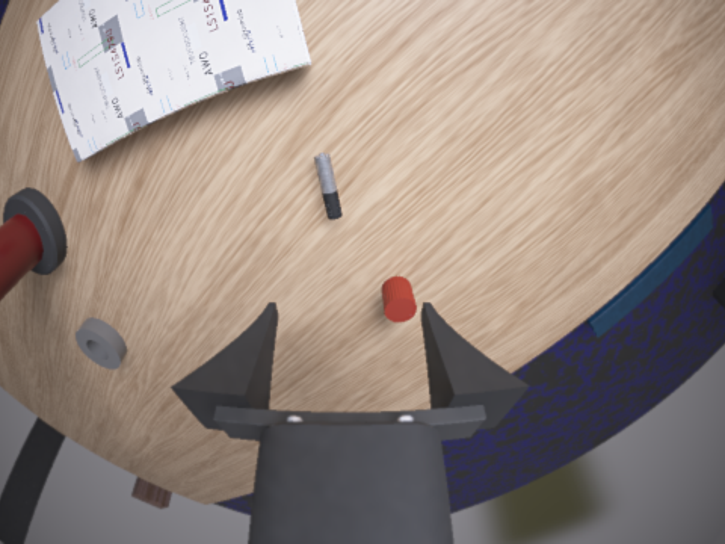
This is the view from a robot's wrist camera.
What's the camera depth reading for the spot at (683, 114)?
6.7in
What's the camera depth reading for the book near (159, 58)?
5.4in
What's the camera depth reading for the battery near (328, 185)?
8.0in
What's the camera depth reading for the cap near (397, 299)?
9.2in
